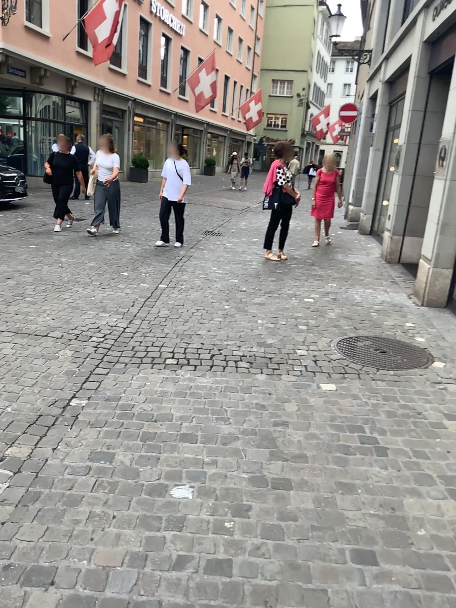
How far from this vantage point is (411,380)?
11.3 ft

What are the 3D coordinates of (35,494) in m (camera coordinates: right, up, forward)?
(-0.79, -0.81, 2.09)

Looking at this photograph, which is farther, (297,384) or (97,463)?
(297,384)

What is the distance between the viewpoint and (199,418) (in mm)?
2773

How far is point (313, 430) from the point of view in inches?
107

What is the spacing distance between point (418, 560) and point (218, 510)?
766mm

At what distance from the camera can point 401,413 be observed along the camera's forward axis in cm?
296

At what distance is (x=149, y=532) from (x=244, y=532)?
0.36m

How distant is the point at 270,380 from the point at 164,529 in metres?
1.54

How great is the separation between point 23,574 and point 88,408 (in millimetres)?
1187

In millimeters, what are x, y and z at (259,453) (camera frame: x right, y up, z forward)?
(156, -766, 2469)

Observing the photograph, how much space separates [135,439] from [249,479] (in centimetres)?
63

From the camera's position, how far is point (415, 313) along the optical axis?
16.4ft

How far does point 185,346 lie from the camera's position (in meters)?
3.80

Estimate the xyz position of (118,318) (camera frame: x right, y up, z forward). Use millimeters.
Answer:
(-932, -180, 4336)

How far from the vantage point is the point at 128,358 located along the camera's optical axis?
352cm

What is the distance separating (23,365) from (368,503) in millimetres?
2255

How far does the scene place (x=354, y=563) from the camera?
1.81 metres

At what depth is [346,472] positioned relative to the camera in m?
2.36
